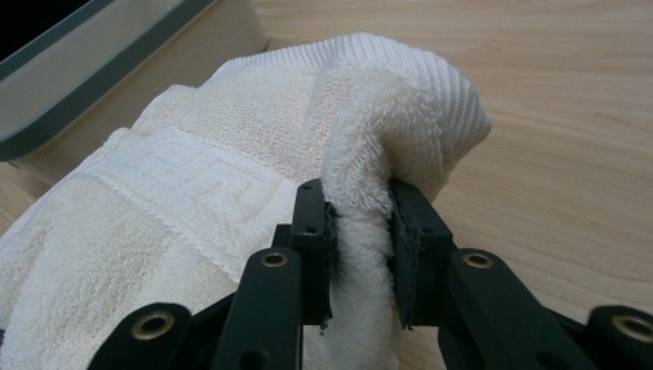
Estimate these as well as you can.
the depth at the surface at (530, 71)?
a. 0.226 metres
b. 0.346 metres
a

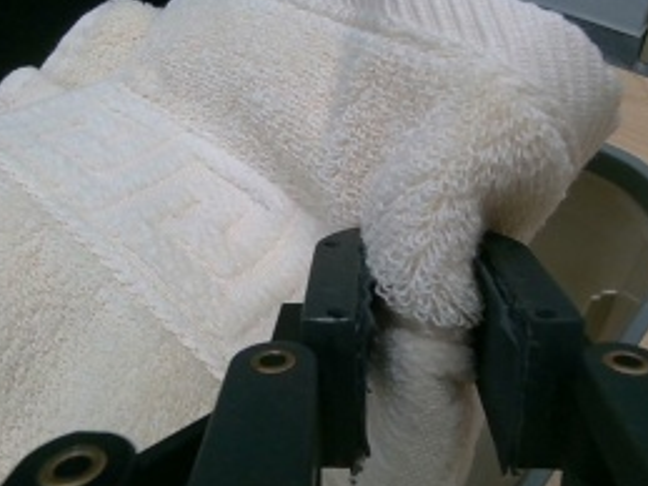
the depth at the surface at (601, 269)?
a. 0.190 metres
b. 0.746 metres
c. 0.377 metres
a

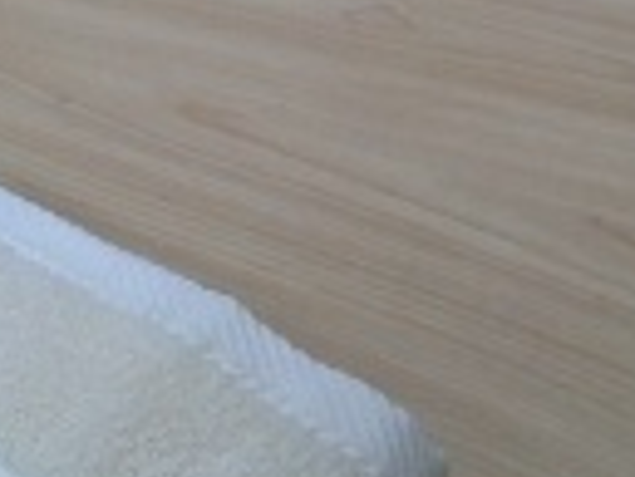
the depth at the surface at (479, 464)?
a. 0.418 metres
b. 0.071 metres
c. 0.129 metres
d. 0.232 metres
d

